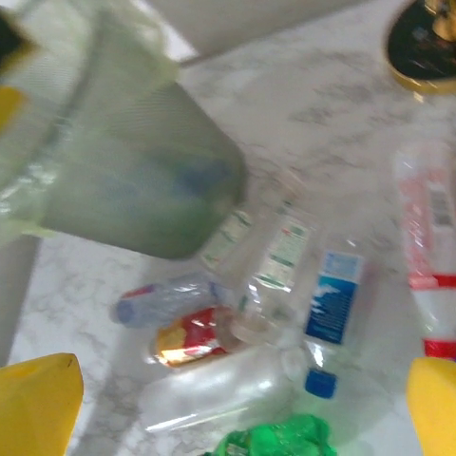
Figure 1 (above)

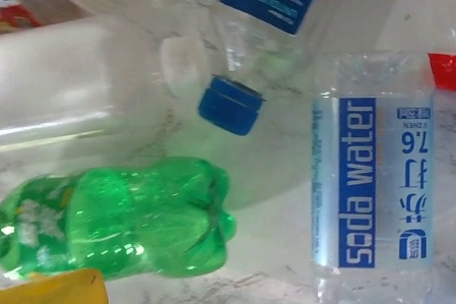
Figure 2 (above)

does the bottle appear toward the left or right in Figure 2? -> right
